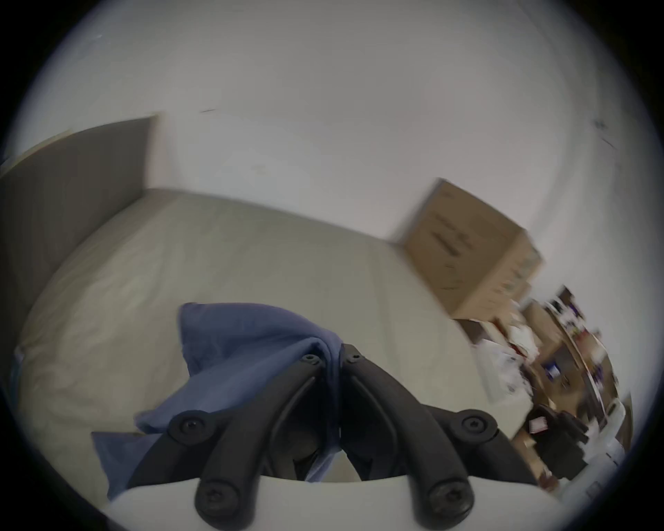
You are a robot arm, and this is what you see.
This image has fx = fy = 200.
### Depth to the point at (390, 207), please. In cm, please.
Around 103.6 cm

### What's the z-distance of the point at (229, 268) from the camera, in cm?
Around 51.5 cm

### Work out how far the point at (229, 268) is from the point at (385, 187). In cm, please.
Around 83.8 cm

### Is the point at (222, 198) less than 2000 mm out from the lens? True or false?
True

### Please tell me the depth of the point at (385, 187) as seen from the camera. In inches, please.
Around 37.7 in

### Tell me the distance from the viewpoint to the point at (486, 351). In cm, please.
Around 57.8 cm

